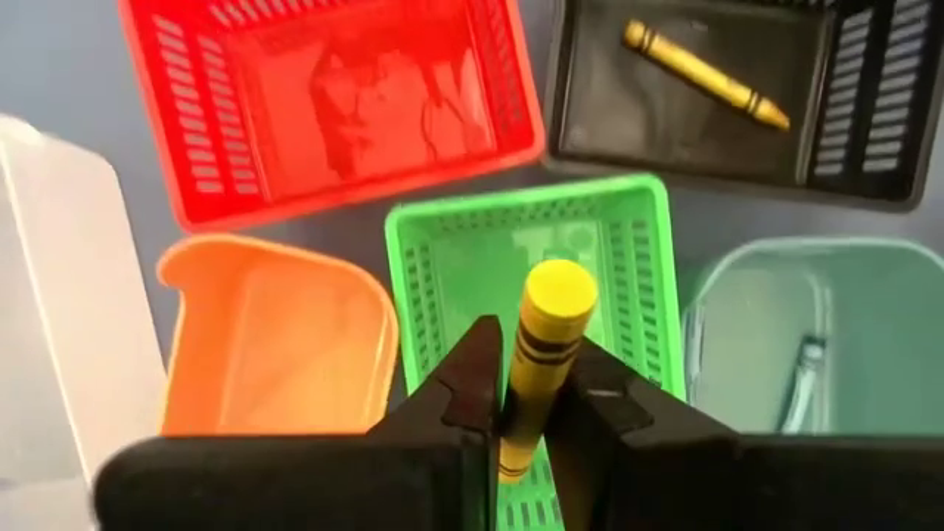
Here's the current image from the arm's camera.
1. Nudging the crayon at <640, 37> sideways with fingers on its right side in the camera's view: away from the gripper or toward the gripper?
toward the gripper
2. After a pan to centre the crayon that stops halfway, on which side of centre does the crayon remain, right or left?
right
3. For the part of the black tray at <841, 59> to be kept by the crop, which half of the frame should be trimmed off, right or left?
left
